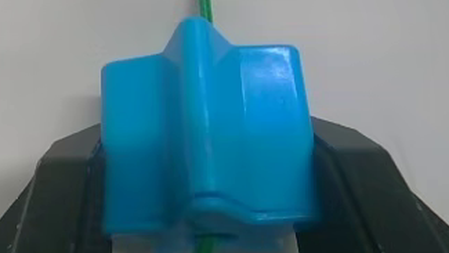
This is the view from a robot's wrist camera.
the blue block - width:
32 millimeters
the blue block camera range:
74 millimeters
